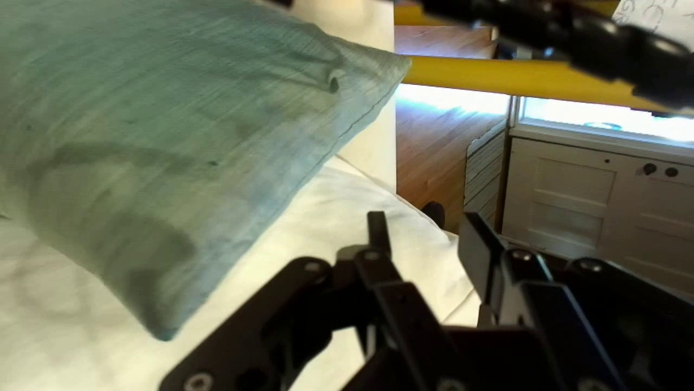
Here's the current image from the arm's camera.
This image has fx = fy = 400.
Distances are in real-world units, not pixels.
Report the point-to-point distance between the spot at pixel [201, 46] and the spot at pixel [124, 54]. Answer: Just about 5.2cm.
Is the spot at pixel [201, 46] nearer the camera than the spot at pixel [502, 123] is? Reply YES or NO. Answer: YES.
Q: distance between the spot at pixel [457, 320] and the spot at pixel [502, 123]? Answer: Roughly 281.2cm in a straight line.
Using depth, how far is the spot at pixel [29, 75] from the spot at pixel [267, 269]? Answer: approx 21.3cm
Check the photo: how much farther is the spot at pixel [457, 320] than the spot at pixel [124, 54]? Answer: 11.6cm farther.
